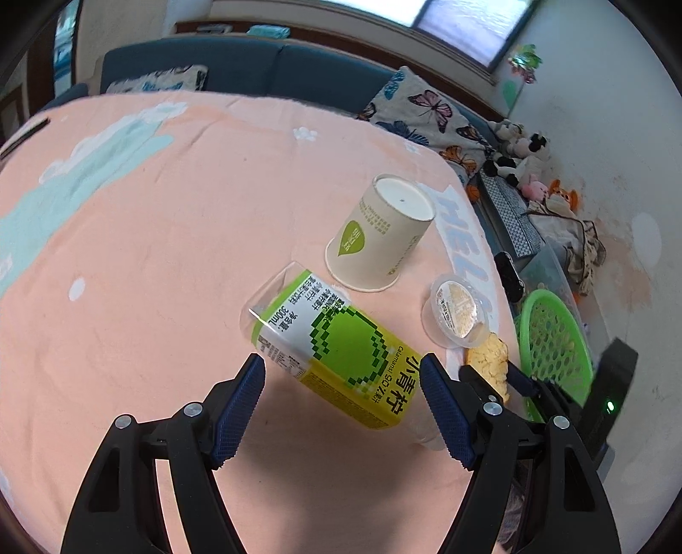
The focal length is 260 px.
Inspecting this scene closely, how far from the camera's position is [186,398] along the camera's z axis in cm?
13.7

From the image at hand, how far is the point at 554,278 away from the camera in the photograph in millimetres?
615

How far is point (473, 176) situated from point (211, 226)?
1.250m

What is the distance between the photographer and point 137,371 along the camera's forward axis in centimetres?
13.1

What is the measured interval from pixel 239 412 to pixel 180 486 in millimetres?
43

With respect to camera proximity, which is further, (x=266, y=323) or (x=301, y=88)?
(x=301, y=88)

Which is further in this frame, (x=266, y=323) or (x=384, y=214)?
(x=384, y=214)

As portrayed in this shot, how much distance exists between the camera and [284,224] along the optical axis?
235 mm

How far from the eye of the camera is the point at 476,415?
2.83 inches

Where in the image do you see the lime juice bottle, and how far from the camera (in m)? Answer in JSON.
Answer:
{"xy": [337, 345], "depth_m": 0.144}

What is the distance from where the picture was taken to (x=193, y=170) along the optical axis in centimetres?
23.3

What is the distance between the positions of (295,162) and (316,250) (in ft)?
0.455

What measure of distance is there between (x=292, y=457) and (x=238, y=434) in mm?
82

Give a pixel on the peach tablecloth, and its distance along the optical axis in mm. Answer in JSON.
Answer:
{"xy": [171, 213], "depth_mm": 199}

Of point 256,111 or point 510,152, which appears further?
point 510,152

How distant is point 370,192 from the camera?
0.573 feet

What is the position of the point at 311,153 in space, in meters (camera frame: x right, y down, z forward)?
(-0.038, -0.182, 0.315)

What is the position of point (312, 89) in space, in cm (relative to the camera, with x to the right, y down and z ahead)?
(-12.1, -86.4, 88.7)

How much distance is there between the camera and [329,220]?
25.7 centimetres
